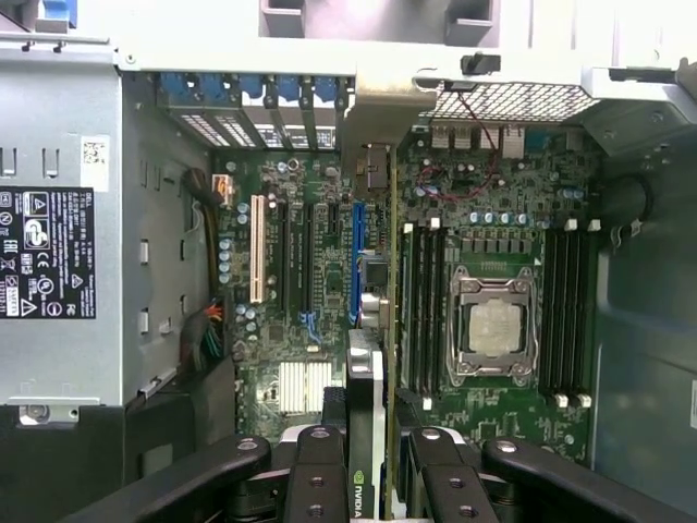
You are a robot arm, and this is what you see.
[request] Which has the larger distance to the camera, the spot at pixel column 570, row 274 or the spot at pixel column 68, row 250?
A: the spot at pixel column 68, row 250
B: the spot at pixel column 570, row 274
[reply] B
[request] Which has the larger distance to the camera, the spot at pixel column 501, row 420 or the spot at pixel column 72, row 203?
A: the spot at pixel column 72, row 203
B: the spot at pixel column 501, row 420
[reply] B
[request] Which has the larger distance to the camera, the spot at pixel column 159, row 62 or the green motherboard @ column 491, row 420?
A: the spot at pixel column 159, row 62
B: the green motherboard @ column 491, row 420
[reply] B
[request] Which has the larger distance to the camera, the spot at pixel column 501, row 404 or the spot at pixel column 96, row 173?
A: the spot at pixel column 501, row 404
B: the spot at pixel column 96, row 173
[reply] A
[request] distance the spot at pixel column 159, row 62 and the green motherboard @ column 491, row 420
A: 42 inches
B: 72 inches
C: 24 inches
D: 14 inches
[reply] D
